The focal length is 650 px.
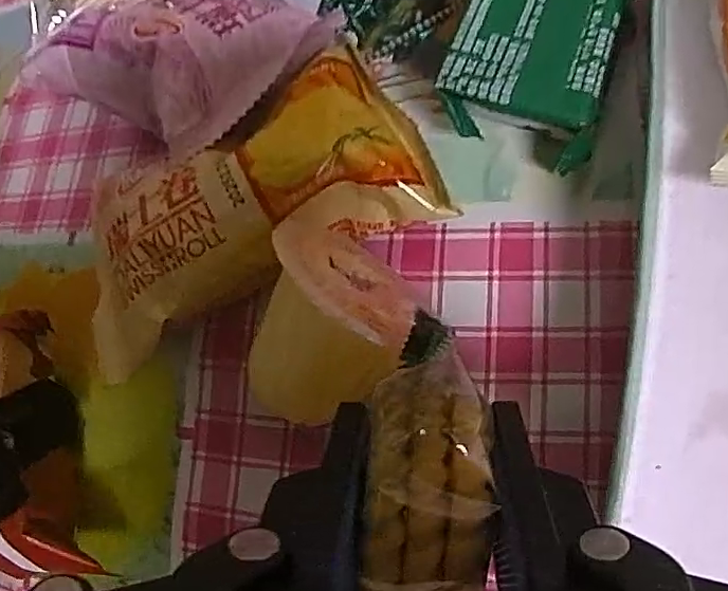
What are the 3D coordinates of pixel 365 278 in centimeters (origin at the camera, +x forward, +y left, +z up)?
(14.1, 0.0, 0.4)

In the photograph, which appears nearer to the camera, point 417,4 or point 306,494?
point 306,494

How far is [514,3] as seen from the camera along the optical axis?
0.159 meters

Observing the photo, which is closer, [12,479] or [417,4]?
[12,479]

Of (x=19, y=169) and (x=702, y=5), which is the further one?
(x=19, y=169)

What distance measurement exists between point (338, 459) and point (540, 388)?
0.074 m

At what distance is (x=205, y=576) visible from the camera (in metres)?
0.074

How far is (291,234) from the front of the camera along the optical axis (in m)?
0.146

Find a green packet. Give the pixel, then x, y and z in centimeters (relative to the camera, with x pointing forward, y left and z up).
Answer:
(541, 34), at (15.5, -4.6, 6.8)

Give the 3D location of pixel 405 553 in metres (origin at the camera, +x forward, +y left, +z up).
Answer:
(0.092, -0.006, -0.039)

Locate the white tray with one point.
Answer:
(662, 182)

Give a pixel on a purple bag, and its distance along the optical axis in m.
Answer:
(186, 55), 0.155 m

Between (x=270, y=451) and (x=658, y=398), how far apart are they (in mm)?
101

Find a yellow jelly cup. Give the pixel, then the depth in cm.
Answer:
(324,340), 13.5 cm

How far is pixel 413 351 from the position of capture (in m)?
0.116

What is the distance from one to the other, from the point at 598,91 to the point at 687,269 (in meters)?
0.050

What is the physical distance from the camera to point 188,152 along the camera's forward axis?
6.16 inches

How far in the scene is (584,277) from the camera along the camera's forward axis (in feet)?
0.525

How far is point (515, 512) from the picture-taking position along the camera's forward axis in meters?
0.086

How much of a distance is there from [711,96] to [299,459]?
0.152m

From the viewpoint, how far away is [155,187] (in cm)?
15.5

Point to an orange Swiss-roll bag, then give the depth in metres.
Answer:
(239, 203), 0.148 metres
